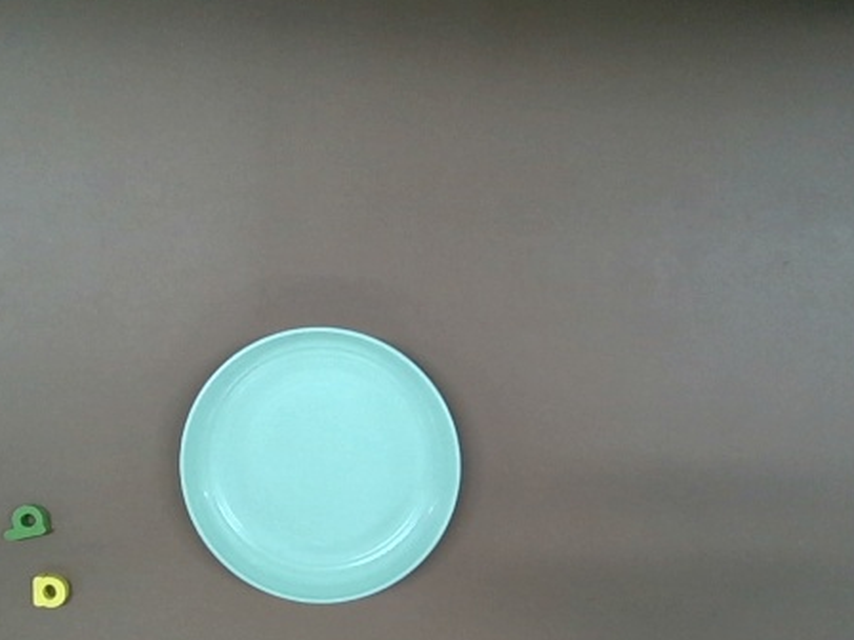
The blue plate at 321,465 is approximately 19.8 centimetres in width.
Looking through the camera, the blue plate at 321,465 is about 54.1 centimetres away.
